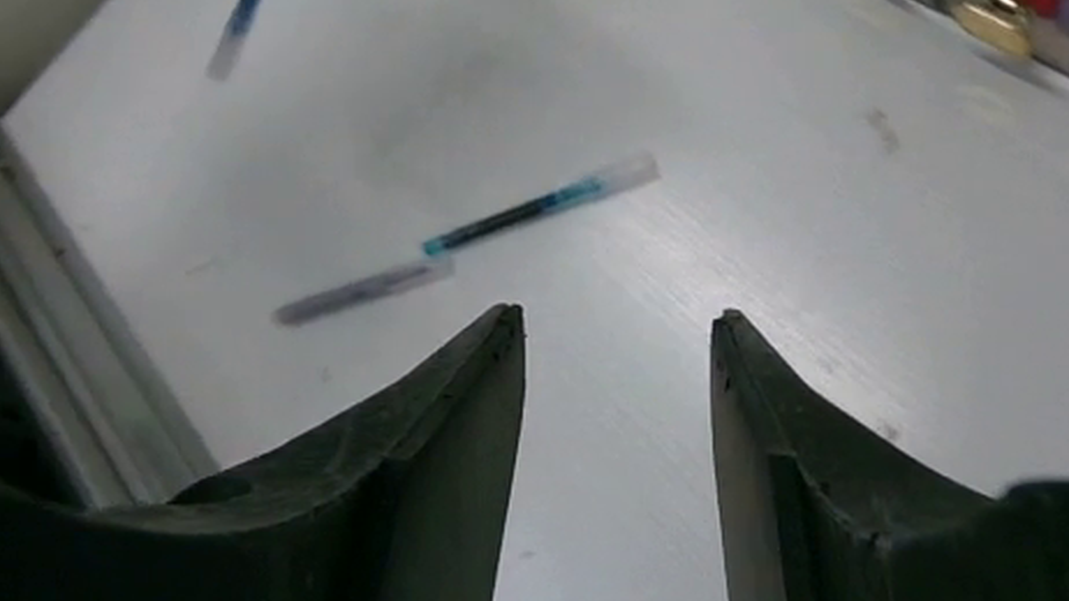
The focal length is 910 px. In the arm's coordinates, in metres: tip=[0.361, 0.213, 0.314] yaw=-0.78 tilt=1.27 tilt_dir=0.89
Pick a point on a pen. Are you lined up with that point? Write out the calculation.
Pen: pixel (632, 172)
Where the gripper would land if lowered vertically: (852, 485)
Gap right in the image: about -0.104 m
Gap up in the image: about 0.167 m
Image right, in the arm's axes = (cos(yaw), sin(yaw)) = (cos(-0.78), sin(-0.78)) = (0.711, -0.703)
Image up, in the arm's axes = (-sin(yaw), cos(yaw)) = (0.703, 0.711)
Move = gap right * image right + gap up * image up = -0.104 * (0.711, -0.703) + 0.167 * (0.703, 0.711) = (0.043, 0.192) m
New position = tip + move = (0.361, 0.213) + (0.043, 0.192) = (0.404, 0.405) m
Distance to move = sqrt(0.043^2 + 0.192^2) = 0.197 m
Lined up (within 0.02 m)? 0.197 >= 0.02, so no
